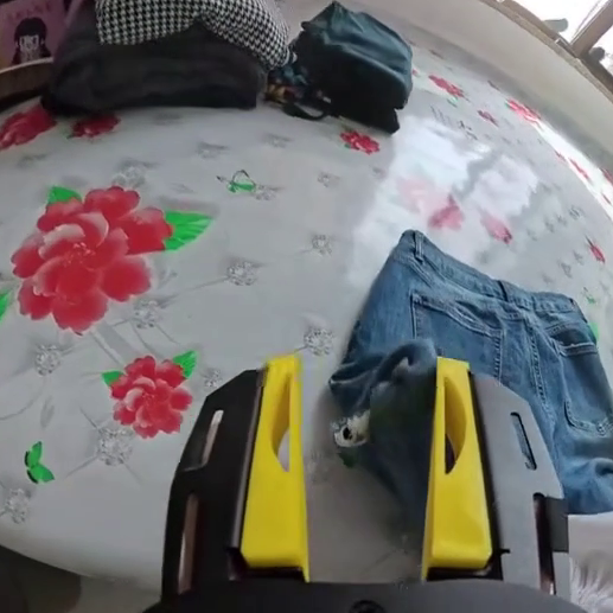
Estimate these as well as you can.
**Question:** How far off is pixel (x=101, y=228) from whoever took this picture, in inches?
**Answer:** ~16.0 in

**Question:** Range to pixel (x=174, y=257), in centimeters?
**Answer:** ~41.1 cm

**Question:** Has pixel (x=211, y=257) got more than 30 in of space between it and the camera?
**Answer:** no

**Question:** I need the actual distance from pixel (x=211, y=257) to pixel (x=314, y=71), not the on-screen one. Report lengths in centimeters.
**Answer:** ~50.6 cm

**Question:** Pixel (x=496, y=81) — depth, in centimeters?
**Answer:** ~146.4 cm

